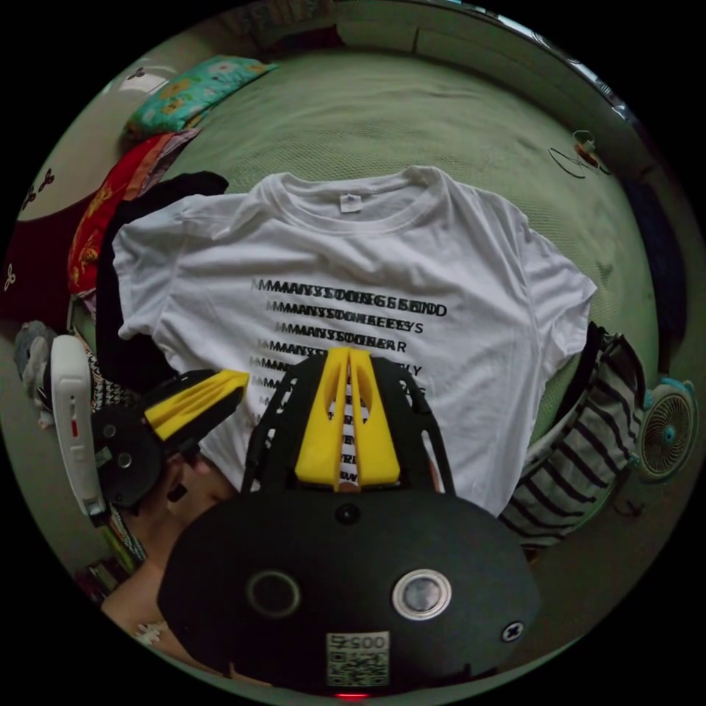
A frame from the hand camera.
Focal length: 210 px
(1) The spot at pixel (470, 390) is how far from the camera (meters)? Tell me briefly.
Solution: Measured from the camera, the spot at pixel (470, 390) is 0.242 m away.
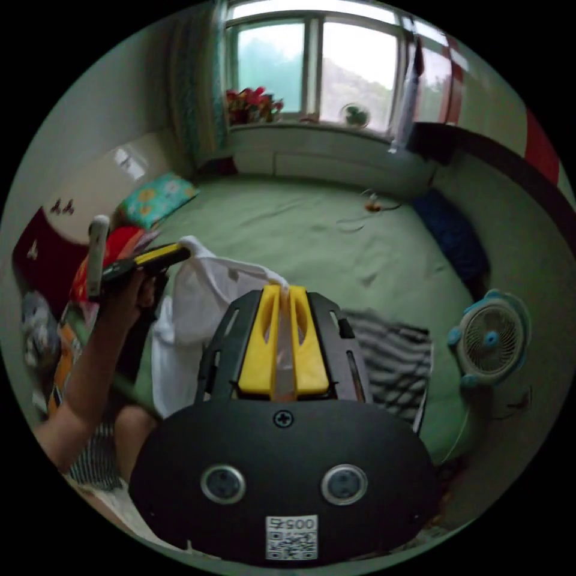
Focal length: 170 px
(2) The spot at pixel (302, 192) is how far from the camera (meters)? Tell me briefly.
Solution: Measured from the camera, the spot at pixel (302, 192) is 1.034 m away.
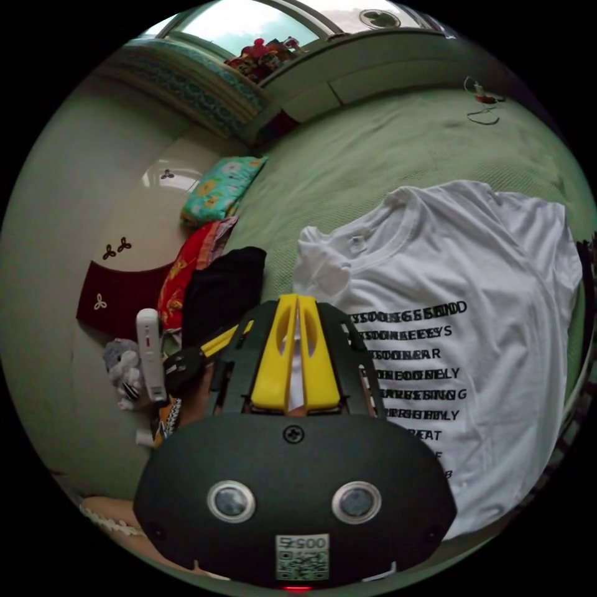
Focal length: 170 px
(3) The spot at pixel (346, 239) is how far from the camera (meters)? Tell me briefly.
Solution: Measured from the camera, the spot at pixel (346, 239) is 0.291 m away.
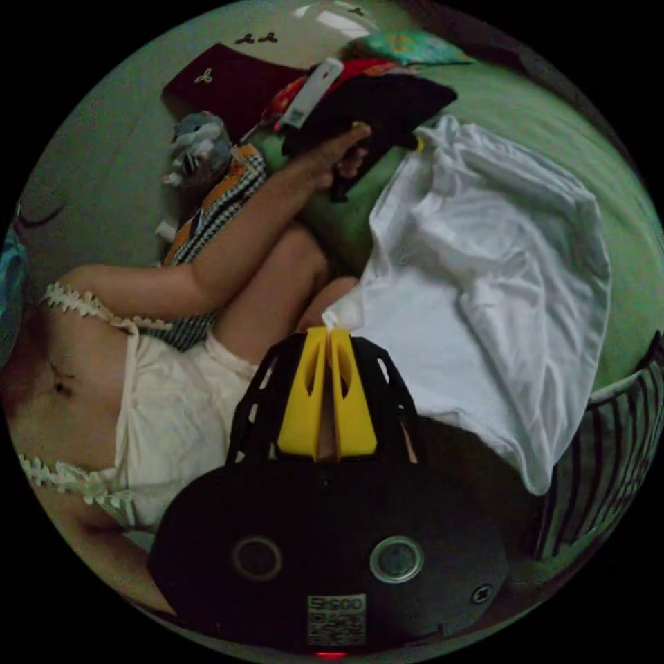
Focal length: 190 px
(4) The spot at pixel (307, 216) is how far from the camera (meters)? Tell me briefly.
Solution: Measured from the camera, the spot at pixel (307, 216) is 0.378 m away.
